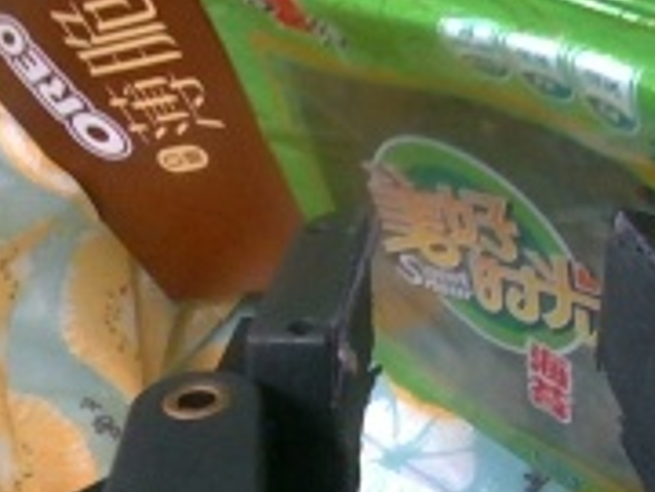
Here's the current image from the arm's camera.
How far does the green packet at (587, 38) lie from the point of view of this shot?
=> Estimated at 8.4 centimetres.
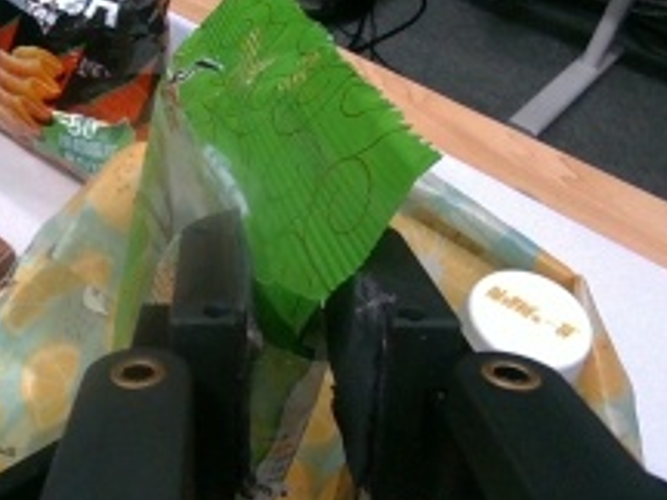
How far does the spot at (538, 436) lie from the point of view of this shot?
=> Estimated at 6.5 centimetres.
